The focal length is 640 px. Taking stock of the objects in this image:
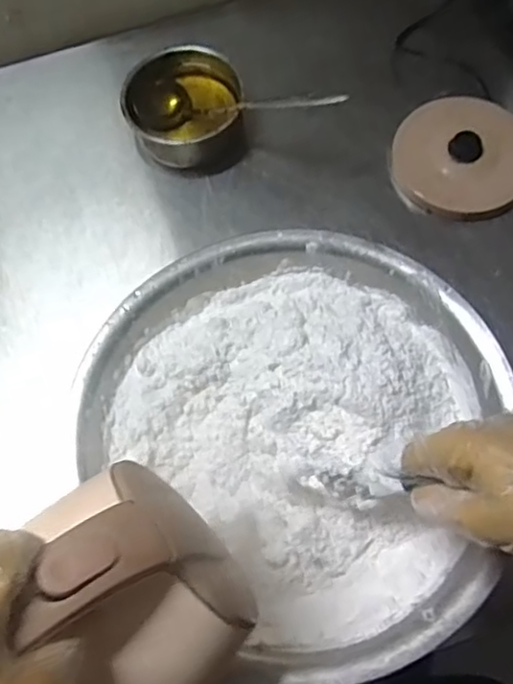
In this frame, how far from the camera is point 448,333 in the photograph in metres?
0.55

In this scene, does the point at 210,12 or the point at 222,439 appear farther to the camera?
the point at 210,12

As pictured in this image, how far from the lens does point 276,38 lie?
83.1 cm

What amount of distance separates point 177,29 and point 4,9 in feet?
0.70

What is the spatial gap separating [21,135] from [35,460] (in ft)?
1.33

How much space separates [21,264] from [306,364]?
1.207 ft

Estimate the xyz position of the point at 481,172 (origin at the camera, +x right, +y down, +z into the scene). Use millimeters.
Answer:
(249, -187, 697)

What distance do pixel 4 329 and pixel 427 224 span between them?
1.553 feet

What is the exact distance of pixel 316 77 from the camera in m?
0.81

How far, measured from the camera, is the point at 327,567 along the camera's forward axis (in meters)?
0.52

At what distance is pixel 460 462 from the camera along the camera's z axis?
15.81 inches

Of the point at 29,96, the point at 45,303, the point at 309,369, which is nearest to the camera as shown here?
the point at 309,369

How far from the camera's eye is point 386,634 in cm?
46.8

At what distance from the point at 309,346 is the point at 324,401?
0.05 metres

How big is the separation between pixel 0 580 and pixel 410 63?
74.8 cm

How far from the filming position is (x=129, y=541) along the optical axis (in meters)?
0.32

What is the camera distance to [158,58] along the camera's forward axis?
73.2 cm

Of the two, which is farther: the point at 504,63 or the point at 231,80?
the point at 504,63

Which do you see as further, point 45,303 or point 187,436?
point 45,303

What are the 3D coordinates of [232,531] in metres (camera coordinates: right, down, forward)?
(-0.020, 0.156, 0.525)

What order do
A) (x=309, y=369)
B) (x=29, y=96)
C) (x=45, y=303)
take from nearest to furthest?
(x=309, y=369) → (x=45, y=303) → (x=29, y=96)

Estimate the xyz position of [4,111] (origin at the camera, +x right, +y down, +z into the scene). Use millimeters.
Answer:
(-311, -284, 789)

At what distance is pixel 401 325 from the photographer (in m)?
0.58
